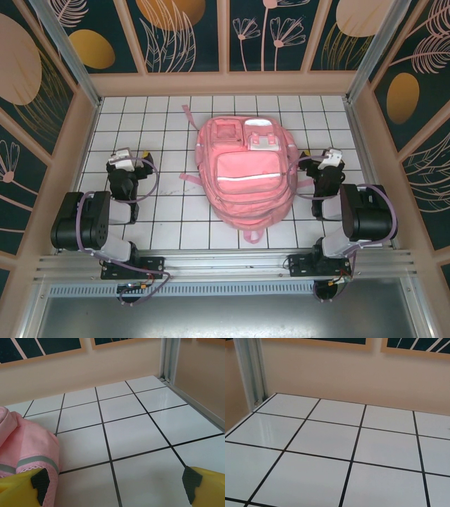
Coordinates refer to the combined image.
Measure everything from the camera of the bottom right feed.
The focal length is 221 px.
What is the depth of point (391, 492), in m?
0.27
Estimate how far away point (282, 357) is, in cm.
46.1
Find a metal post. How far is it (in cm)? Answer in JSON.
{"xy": [251, 358], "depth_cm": 44.9}
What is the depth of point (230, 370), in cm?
41.8
